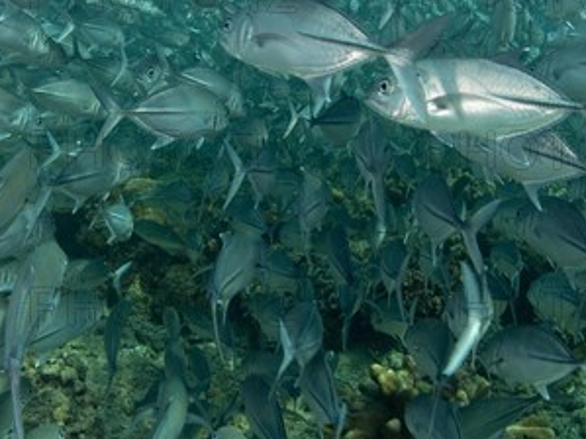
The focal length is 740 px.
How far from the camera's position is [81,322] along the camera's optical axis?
3.63 metres

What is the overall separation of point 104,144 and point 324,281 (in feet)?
7.33

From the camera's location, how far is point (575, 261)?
420 centimetres

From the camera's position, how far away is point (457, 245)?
646 centimetres

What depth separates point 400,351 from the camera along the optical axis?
5.89 meters

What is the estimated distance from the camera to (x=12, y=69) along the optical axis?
230 inches

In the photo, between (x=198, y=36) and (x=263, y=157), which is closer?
(x=263, y=157)

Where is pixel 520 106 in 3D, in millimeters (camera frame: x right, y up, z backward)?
(883, 444, -2989)

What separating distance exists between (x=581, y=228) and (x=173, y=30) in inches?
299

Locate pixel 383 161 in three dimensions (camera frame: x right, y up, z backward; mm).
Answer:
(543, 356, -4591)

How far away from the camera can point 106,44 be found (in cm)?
679

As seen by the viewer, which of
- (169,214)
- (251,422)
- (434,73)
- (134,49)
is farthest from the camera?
(134,49)

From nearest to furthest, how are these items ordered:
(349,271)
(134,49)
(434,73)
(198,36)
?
(434,73)
(349,271)
(134,49)
(198,36)

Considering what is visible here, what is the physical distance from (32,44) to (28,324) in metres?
2.84

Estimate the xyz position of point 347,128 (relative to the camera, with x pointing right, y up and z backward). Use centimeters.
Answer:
(38, 64, -523)

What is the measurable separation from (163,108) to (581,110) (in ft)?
7.48

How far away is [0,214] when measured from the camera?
3.05 meters

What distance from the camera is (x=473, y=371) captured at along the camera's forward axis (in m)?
5.33

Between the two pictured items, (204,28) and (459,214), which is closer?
(459,214)

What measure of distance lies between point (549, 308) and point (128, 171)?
2896 mm

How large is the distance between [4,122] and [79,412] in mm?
1992

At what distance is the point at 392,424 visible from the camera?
4.52 meters

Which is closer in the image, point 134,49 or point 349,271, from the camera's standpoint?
point 349,271
